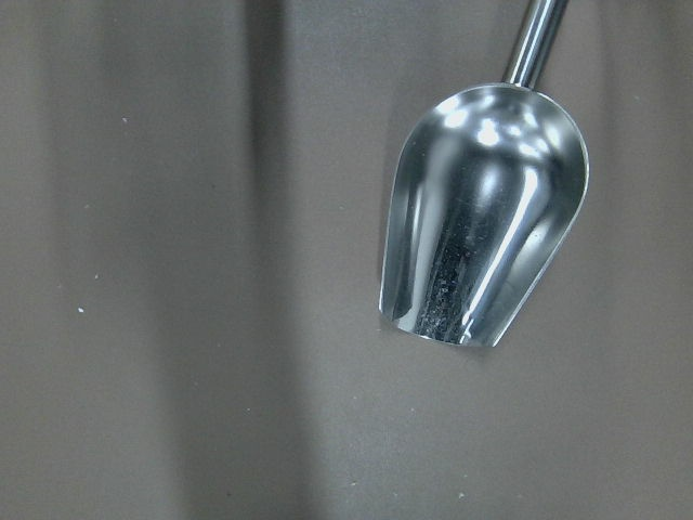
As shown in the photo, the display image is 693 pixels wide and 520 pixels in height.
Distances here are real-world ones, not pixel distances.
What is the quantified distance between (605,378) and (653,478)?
0.072 meters

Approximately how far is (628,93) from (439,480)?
0.843 ft

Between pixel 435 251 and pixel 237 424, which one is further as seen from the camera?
pixel 237 424

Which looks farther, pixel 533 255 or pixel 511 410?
pixel 511 410

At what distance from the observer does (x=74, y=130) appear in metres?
0.298

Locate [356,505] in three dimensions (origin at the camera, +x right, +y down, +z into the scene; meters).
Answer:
(0.006, 0.156, 0.315)

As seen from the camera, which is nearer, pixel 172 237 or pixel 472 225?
pixel 472 225

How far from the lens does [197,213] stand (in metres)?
0.301

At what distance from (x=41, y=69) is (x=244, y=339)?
0.656 ft

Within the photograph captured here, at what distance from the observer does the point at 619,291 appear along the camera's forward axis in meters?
0.299

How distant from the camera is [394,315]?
0.980 ft

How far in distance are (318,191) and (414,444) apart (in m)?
0.167

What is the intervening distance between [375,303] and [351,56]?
0.477ft

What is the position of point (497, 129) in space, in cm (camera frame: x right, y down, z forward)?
(7.8, -6.8, 26.2)

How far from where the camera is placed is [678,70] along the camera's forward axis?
0.938 ft

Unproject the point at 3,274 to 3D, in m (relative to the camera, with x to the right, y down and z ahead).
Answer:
(-0.212, 0.010, 0.307)

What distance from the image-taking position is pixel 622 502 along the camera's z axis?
311 mm

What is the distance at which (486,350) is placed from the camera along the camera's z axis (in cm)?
30.4

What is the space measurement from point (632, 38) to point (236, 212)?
0.821 feet

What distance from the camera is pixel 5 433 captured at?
31.7cm

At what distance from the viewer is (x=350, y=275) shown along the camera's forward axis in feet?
0.991
